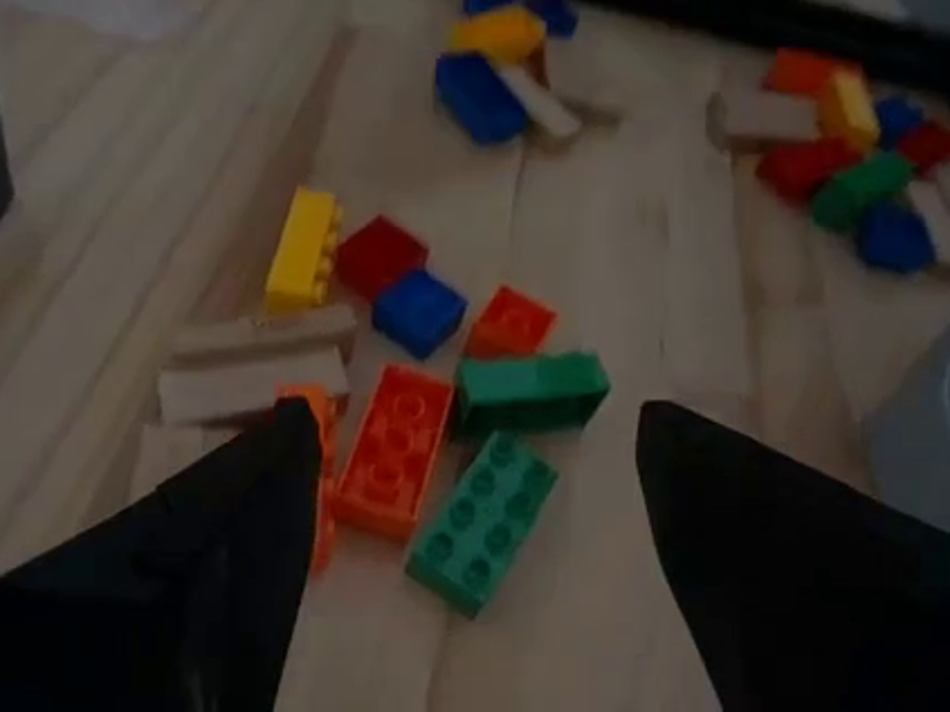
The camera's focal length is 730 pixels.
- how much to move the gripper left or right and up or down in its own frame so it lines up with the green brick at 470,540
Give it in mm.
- It's 7 millimeters right and 115 millimeters down.
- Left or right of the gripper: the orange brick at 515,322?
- Right!
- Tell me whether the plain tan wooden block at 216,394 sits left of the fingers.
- yes
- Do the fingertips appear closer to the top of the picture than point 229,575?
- Yes.
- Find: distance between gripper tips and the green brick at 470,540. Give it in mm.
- 173 millimeters in a straight line.
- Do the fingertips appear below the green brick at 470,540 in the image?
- No.
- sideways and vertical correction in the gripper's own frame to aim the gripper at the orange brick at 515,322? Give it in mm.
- You'd move 32 millimeters right and 63 millimeters down.
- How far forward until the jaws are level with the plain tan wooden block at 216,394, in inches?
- It's 6.7 inches.
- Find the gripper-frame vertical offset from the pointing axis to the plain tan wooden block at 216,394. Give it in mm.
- You'd move 75 millimeters down.
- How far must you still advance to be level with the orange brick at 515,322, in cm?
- The orange brick at 515,322: 21.9 centimeters.
